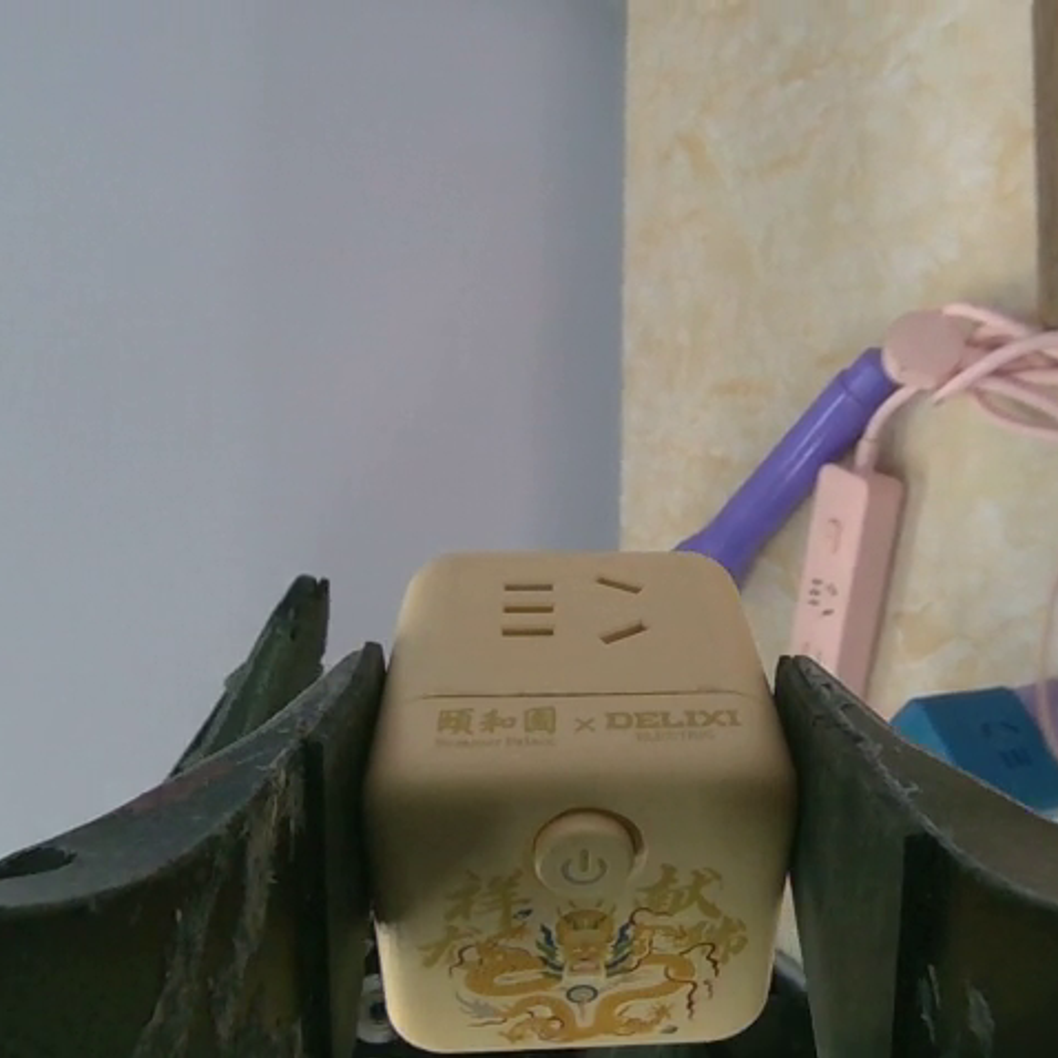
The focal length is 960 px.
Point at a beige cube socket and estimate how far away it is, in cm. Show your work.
Location: (581, 769)
Opposite edges: (366, 802), (793, 802)
Apparent size = 793 - 366 = 427 px
True size ≈ 5.3 cm
Distance = focal length · true size / apparent size = 960 · 5.3 / 427 = 11.9 cm
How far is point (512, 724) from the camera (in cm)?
12.3
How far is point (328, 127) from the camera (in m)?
0.716
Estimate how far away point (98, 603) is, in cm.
67.9
